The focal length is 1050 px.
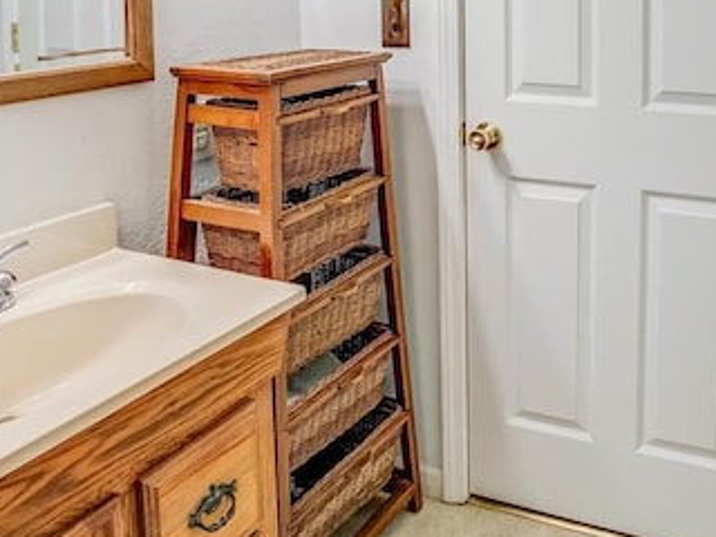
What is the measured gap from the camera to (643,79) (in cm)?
214

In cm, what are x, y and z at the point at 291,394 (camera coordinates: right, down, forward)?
(-13, 25, 215)

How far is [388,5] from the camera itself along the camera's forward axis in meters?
2.40

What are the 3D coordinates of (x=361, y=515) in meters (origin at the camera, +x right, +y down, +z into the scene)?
(0.01, 0.58, 2.51)

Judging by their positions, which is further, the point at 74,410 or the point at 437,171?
the point at 437,171

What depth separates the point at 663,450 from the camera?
232 cm

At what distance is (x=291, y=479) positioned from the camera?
7.28ft

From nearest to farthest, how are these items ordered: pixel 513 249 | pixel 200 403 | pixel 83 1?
pixel 200 403, pixel 83 1, pixel 513 249

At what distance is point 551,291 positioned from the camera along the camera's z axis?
2368 mm

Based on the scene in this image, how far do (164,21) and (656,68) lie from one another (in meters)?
1.00

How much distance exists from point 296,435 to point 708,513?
0.94 m

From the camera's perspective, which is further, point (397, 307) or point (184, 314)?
point (397, 307)

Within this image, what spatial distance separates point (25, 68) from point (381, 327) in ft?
3.30

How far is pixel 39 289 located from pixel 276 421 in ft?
1.53

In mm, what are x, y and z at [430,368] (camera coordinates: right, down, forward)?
(180, 244, 2585)

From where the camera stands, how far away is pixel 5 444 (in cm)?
128

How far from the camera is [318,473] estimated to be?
2251mm

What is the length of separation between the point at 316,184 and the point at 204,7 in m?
0.44

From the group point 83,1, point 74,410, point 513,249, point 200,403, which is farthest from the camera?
point 513,249

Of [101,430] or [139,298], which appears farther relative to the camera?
[139,298]

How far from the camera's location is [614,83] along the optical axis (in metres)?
2.17

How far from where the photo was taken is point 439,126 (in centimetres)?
241

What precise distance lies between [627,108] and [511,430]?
827 millimetres
